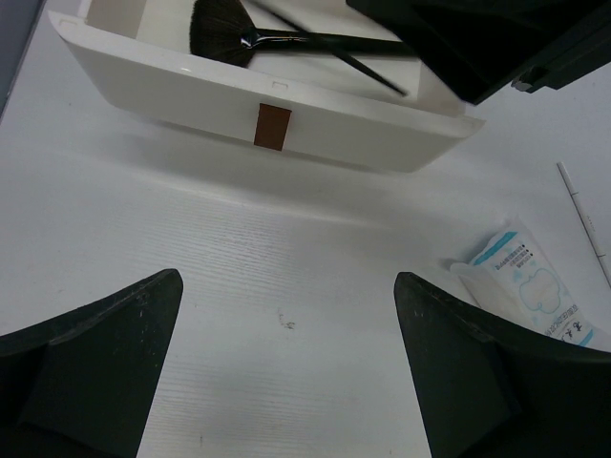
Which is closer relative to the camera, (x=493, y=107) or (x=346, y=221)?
(x=346, y=221)

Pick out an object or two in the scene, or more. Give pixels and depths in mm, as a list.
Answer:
- drawer (192,86): 227 mm
- fan brush (221,39): 277 mm

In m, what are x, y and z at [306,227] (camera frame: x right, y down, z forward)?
(0.005, -0.007, 0.355)

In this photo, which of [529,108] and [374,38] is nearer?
[374,38]

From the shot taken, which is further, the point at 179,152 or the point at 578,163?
the point at 578,163

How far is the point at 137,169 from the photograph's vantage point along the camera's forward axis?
339mm

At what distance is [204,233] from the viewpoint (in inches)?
13.31

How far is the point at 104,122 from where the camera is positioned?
13.48 inches

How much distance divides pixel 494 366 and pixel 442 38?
140mm

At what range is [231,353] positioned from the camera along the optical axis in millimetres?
322

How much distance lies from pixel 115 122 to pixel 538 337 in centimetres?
36.9

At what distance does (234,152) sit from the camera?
14.08 inches

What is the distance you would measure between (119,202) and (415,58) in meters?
0.284

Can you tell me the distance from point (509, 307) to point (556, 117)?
0.251 meters

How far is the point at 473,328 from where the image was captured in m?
0.086

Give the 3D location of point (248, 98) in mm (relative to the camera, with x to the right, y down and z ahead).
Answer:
(-33, -83, 228)

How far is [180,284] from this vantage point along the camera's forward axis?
0.152 metres

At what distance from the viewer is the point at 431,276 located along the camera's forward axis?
36.6 cm
